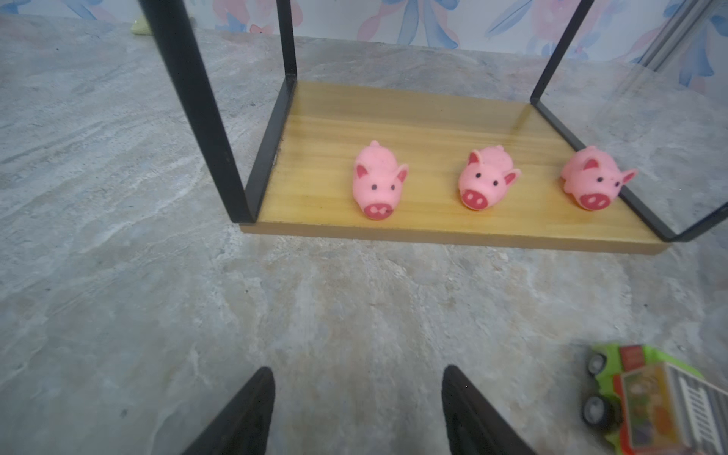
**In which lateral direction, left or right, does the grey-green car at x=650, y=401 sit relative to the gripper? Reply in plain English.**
The answer is right.

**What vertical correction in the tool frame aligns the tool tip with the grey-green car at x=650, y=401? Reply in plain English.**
It's 0.7 cm down.

